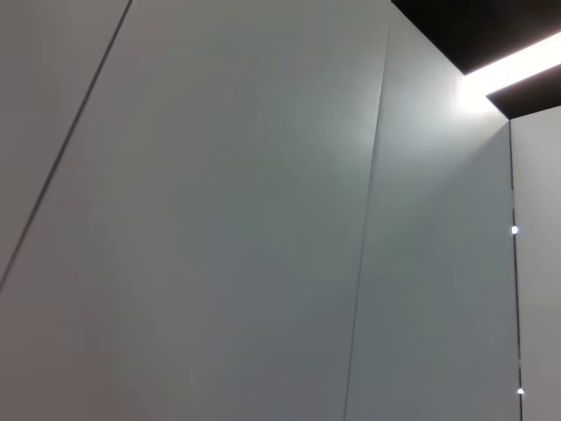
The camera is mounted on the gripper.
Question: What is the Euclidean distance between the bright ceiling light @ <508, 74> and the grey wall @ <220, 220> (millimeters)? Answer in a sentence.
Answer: A straight line from the bright ceiling light @ <508, 74> to the grey wall @ <220, 220> would be 2058 mm long.

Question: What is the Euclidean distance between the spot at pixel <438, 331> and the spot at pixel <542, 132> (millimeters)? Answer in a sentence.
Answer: A straight line from the spot at pixel <438, 331> to the spot at pixel <542, 132> would be 573 mm long.

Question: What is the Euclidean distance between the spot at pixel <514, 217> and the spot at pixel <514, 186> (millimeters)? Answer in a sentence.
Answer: A straight line from the spot at pixel <514, 217> to the spot at pixel <514, 186> would be 72 mm long.

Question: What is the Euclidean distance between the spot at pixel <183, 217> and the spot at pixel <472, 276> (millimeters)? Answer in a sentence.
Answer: A straight line from the spot at pixel <183, 217> to the spot at pixel <472, 276> would be 586 mm long.

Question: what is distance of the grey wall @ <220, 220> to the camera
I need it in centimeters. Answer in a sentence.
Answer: The camera is separated from the grey wall @ <220, 220> by 57.3 cm.

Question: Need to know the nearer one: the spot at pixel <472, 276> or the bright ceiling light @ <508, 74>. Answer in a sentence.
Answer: The nearer to the camera, of the spot at pixel <472, 276> and the bright ceiling light @ <508, 74>, is the spot at pixel <472, 276>.

